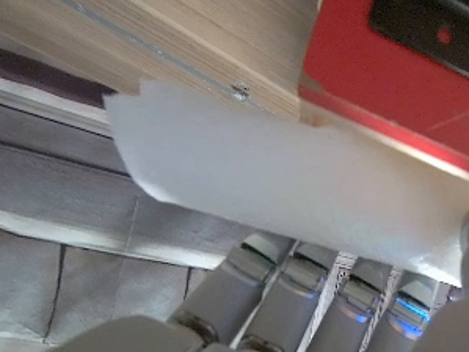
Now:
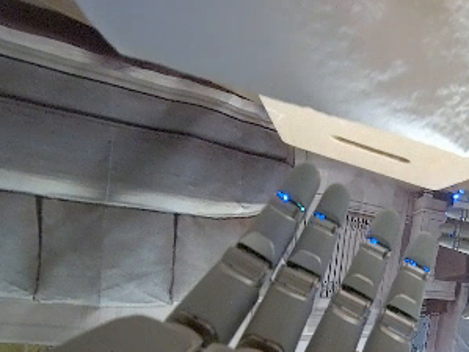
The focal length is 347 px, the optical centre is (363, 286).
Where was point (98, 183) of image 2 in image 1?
[120, 235]
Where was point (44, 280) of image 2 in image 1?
[56, 324]
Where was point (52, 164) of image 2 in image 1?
[80, 216]
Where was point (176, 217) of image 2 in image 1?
[189, 271]
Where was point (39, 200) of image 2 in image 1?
[64, 248]
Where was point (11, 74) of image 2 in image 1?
[56, 136]
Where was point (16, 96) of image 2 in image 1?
[57, 155]
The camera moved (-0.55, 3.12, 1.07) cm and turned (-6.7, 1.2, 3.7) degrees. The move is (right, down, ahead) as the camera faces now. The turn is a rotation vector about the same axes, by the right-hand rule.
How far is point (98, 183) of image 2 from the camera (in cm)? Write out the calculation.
Match in image 1: (120, 235)
Lens distortion: small, but non-square pixels can throw off triangulation
Depth ≈ 53.9 cm
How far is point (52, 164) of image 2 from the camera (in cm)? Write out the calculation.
Match in image 1: (80, 216)
Lens distortion: small, but non-square pixels can throw off triangulation
Depth ≈ 51.4 cm
